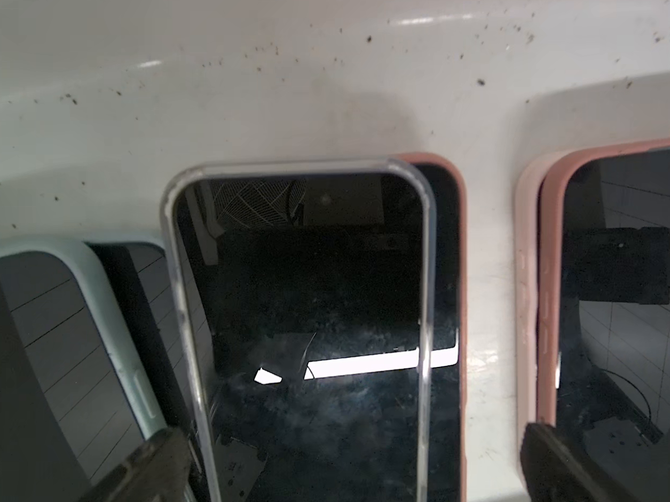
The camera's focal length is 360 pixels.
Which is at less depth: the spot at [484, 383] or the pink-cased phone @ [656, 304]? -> The pink-cased phone @ [656, 304], I think.
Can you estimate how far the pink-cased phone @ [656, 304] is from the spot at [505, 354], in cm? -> Best guess: 5.4 centimeters.
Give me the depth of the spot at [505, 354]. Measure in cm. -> I'd say 15.2 centimeters.
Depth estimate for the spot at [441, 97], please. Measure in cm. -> Maybe 12.0 centimeters.
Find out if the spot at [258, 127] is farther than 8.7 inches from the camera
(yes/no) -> No.
